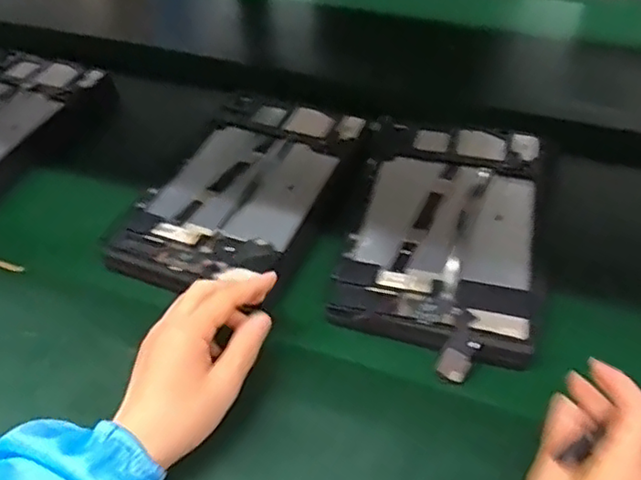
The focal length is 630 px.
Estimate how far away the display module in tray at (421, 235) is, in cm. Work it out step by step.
Endpoints: (449, 129), (449, 382)
Physical span: about 21.0 cm
Span in pixels = 382 - 129 = 253 px
Distance = focal length * physical span / span in pixels = 630 * 21.0 / 253 = 52.3 cm
